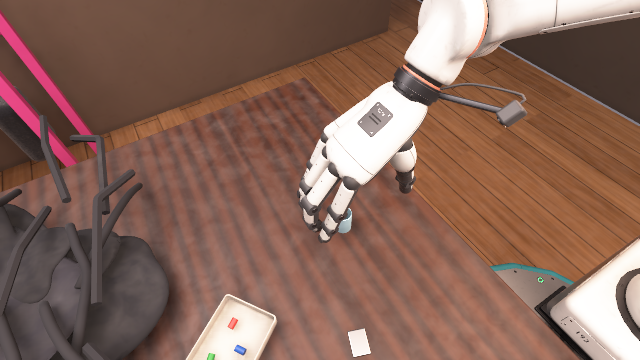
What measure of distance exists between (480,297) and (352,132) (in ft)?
1.449

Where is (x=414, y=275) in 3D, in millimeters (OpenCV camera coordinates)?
(189, 191, 696)

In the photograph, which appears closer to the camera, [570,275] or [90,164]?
[90,164]

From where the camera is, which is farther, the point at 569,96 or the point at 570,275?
the point at 569,96

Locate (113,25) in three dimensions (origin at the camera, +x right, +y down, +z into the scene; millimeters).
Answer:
(-1014, -759, 1706)

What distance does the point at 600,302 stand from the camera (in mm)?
584

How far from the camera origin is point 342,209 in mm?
477

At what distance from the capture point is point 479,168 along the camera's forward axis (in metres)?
1.790

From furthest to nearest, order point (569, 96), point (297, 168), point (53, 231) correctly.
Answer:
point (569, 96) > point (297, 168) > point (53, 231)

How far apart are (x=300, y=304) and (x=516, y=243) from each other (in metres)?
1.238

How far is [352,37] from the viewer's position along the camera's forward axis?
253.0 centimetres

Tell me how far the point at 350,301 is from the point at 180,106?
1915mm

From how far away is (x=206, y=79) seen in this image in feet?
7.072

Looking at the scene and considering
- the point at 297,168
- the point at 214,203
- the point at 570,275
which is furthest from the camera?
the point at 570,275

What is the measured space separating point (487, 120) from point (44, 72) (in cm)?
225.1

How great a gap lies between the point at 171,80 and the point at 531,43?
2.303 meters

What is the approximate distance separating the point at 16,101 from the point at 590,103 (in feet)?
9.347

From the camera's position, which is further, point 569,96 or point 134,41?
point 569,96

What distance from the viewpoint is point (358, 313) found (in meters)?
0.653

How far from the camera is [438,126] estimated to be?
199.4 cm

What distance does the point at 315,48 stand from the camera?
7.958 ft

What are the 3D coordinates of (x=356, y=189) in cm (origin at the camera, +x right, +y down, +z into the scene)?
(4.8, 1.2, 45.5)

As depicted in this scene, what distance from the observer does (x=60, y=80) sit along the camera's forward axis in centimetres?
174.7
